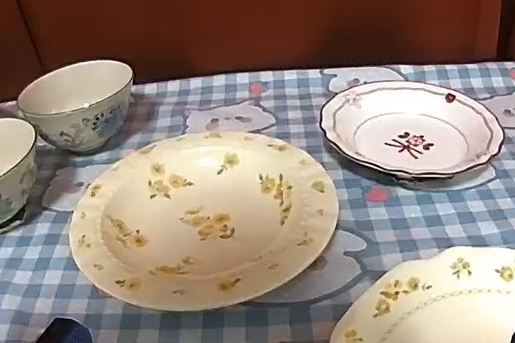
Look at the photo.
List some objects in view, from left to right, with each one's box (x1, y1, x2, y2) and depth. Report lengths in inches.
floral ceramic bowl: [18, 60, 134, 153]; 20.5 in
cream floral plate: [69, 132, 338, 310]; 15.8 in
scalloped floral plate: [319, 81, 504, 178]; 20.0 in

